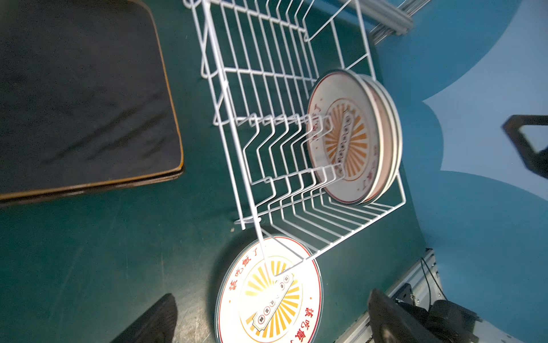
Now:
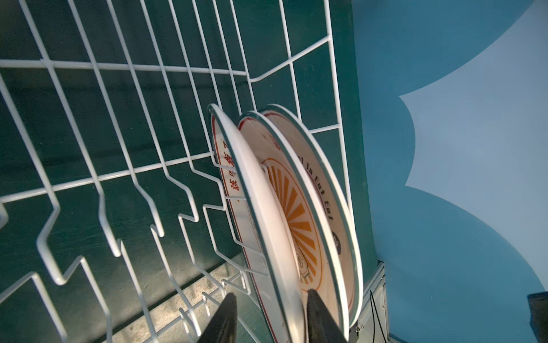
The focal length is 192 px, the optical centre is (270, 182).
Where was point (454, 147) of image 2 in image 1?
[476, 131]
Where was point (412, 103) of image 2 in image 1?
[433, 104]
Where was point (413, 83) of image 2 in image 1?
[432, 90]
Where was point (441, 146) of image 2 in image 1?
[465, 131]
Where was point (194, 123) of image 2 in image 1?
[296, 104]
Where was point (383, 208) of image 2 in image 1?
[424, 195]
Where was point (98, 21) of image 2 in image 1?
[265, 57]
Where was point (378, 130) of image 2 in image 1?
[409, 129]
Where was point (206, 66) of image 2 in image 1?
[301, 77]
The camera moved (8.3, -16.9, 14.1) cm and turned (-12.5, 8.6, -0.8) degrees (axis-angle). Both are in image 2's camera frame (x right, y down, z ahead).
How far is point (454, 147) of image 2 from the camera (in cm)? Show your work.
In image 1: (476, 131)
Lens distortion: small
Corrected for the turn = (476, 131) rotated by (12.5, -8.6, 0.8) degrees = (436, 96)
Parallax in y = 96 - 147 = -51 px
Pixels from centre = 96 - 182 = -86 px
Depth = (focal length · move down - pixels from centre · move ahead) / parallax = (192 · (-16.9) - (-86) · 14.1) / (-51) = (-3244.8 - (-1212.6)) / (-51) = -2032.2 / (-51) = 39.8 cm
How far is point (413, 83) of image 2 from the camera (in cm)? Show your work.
In image 1: (432, 90)
Lens distortion: small, but non-square pixels can throw off triangulation
Depth ≈ 41.9 cm
